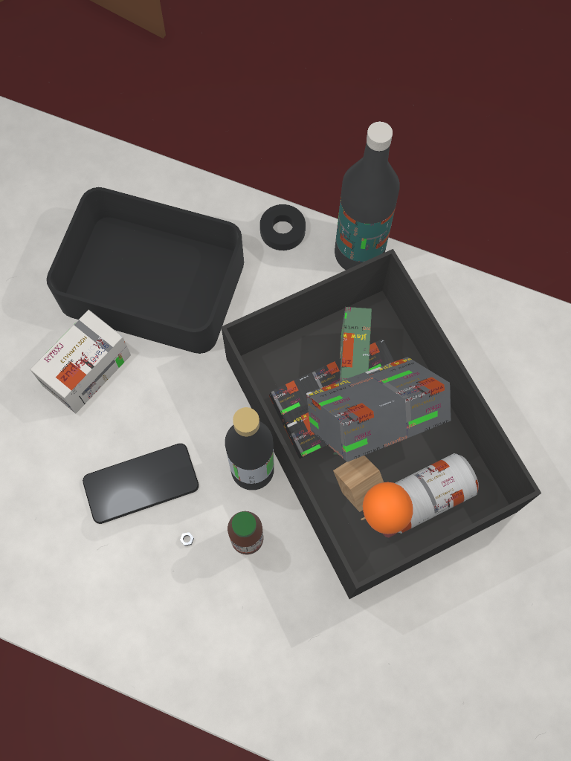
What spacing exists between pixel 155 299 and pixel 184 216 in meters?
0.129

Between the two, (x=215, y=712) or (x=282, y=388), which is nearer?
(x=215, y=712)

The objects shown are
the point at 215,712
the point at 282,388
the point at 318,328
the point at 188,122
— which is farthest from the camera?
the point at 188,122

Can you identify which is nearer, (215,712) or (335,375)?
(215,712)

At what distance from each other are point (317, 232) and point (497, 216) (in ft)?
3.583

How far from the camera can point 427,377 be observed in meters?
1.129

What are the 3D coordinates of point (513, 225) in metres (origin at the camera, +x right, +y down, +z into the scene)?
(0.592, -0.403, 2.285)

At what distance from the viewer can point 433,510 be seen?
3.769 feet

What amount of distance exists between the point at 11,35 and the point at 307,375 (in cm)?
179.9

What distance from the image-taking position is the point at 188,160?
2350 millimetres

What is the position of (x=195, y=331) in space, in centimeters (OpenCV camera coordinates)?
(-12.3, -6.8, 120.5)

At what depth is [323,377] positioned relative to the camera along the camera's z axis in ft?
3.960

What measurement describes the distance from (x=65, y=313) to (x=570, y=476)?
0.759 m

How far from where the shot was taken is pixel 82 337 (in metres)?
1.210

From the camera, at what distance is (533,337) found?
129.0 centimetres

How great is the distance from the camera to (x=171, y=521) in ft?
3.925

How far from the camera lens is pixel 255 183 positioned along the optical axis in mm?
2325
